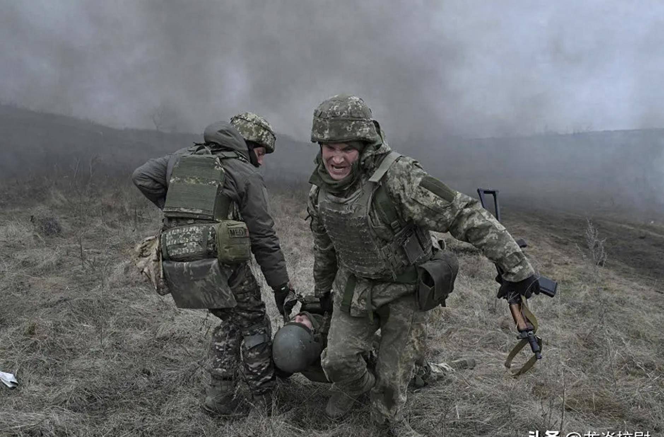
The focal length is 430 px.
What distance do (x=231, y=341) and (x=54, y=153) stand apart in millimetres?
17943

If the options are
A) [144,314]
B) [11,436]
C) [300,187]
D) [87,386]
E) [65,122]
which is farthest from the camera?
[65,122]

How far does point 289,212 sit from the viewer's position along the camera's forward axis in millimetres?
11172

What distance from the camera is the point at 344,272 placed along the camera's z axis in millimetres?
2859

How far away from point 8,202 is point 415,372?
10.3 m

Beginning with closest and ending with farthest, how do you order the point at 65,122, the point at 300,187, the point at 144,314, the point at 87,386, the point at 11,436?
the point at 11,436 < the point at 87,386 < the point at 144,314 < the point at 300,187 < the point at 65,122

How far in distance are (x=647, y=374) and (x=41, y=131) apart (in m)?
26.3

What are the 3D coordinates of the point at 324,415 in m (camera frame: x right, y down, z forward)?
(-0.05, 1.35, 2.91)

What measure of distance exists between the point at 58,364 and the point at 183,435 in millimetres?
1432

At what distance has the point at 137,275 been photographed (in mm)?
5551

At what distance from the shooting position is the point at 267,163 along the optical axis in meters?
30.4

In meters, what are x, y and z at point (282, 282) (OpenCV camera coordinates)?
(-0.35, 0.45, 3.02)

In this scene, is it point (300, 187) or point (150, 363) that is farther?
point (300, 187)

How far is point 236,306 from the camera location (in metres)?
3.00

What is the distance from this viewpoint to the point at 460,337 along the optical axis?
4.27m

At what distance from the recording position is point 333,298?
2.99m

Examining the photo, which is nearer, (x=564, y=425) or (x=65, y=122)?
(x=564, y=425)

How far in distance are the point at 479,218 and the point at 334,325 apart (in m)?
1.15

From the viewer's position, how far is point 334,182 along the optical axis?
2.51 m

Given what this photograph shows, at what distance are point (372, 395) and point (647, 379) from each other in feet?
7.78

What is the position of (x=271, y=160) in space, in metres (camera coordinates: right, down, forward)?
(-4.94, -4.68, 34.62)

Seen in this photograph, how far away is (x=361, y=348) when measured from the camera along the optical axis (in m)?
2.67
